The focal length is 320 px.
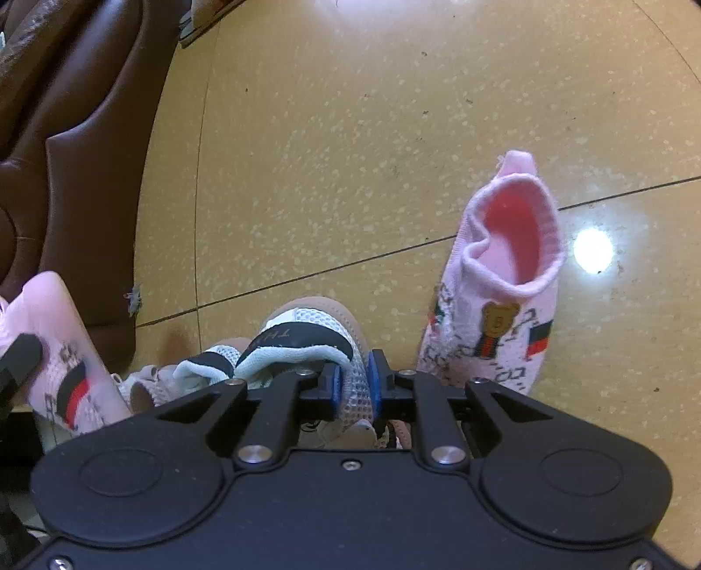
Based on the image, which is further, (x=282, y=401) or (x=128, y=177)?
(x=128, y=177)

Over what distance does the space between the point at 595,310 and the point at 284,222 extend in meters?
0.22

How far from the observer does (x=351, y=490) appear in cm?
5.0

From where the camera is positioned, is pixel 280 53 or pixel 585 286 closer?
pixel 585 286

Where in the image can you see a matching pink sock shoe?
[495, 285]

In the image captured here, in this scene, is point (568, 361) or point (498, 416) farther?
point (568, 361)

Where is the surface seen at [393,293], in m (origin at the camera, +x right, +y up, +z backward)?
(0.025, -0.001, -0.204)

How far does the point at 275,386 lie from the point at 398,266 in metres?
0.13

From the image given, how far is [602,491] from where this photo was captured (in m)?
0.04

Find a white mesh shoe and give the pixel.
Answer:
(306,337)

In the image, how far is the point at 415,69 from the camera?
20.4 cm

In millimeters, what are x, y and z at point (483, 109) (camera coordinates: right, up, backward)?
(86, 120, -182)

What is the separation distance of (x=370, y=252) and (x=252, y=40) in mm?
350

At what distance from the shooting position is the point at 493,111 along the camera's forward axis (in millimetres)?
178

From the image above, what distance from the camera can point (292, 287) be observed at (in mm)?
237

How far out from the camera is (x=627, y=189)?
0.457ft

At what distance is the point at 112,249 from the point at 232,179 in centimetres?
20.8

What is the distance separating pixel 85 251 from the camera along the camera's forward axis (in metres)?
0.30

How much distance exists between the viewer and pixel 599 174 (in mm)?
148
